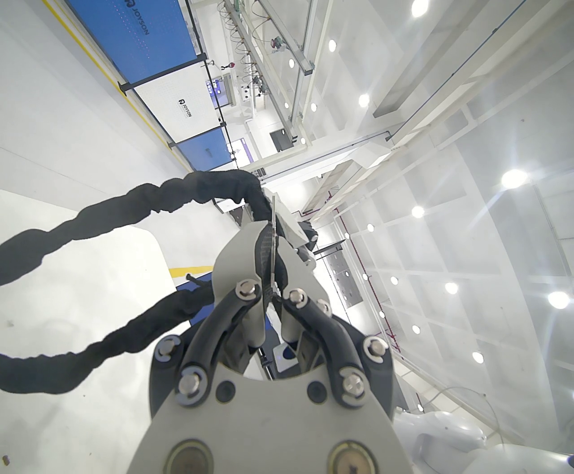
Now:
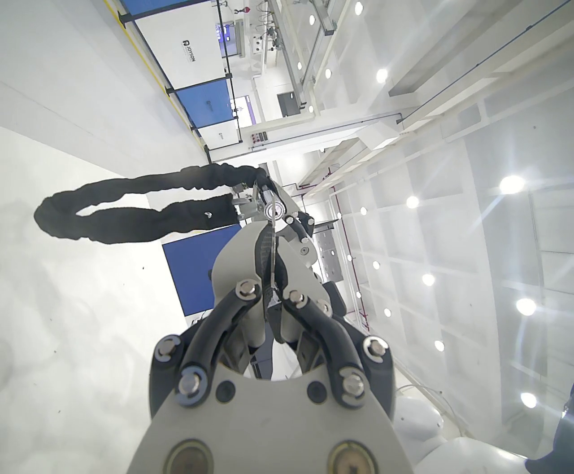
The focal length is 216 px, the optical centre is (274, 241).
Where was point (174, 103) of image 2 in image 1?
[176, 155]
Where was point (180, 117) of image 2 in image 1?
[182, 166]
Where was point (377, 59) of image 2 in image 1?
[357, 86]
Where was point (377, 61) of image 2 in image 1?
[358, 88]
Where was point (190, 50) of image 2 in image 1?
[186, 107]
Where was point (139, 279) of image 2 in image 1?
hidden
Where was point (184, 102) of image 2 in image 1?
[185, 152]
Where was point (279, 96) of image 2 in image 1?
[271, 134]
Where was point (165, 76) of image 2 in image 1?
[166, 132]
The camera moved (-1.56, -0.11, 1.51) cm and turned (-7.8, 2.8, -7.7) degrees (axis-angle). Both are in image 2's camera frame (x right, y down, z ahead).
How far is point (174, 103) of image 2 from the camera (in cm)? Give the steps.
Same point in image 1: (176, 155)
Lens distortion: small
With the camera's turn undone = (176, 155) rotated by (7.8, -2.8, 7.7) degrees = (171, 101)
Disparity in x = 171 - 174 = -3 px, too small to triangulate
Depth by eye ≈ 346.8 cm
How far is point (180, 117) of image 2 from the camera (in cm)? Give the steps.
Same point in image 1: (182, 166)
Lens distortion: small
With the camera's turn undone = (182, 166) rotated by (7.8, -2.8, 7.7) degrees = (177, 115)
Disparity in x = 177 - 180 = -3 px, too small to triangulate
Depth by eye ≈ 374.5 cm
